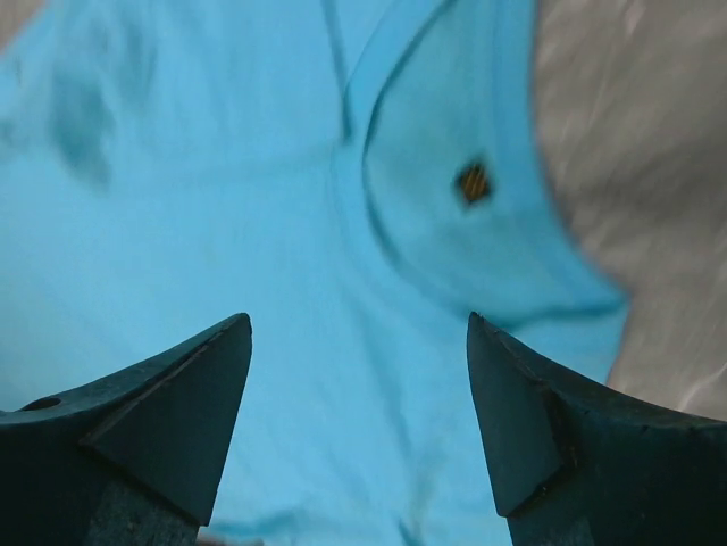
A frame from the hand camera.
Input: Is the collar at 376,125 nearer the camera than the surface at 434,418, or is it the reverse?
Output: The collar at 376,125
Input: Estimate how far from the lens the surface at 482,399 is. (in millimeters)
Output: 127 millimeters
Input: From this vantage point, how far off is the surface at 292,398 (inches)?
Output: 11.2 inches
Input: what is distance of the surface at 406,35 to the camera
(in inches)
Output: 7.3 inches
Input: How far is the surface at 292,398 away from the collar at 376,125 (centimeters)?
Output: 17.7 centimeters
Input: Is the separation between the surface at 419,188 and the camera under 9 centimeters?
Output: Nope
